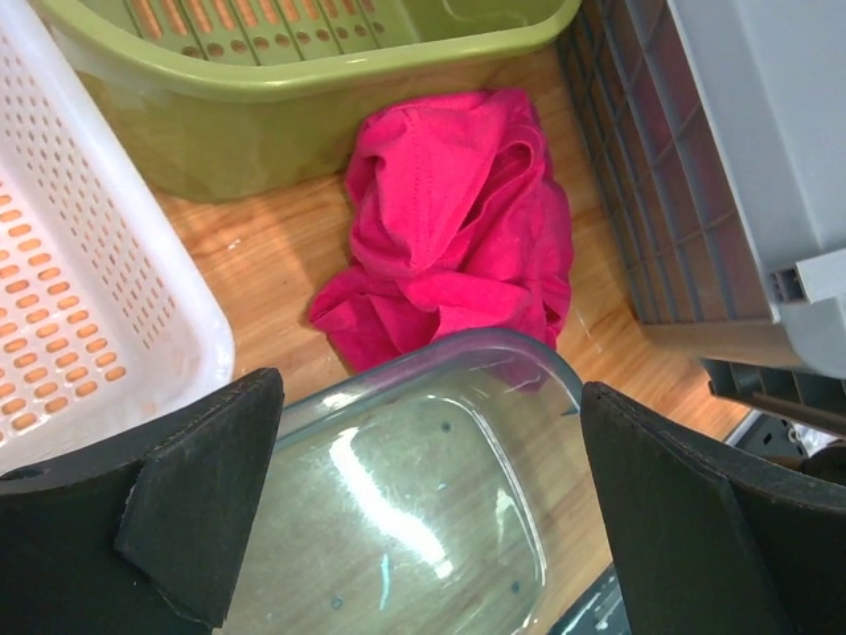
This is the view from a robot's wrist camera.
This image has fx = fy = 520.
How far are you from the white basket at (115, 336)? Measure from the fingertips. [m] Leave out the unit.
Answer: 0.233
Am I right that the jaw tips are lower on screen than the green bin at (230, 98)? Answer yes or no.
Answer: Yes
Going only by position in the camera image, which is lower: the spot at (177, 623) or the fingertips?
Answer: The spot at (177, 623)
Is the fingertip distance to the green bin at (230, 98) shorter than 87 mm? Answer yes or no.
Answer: No
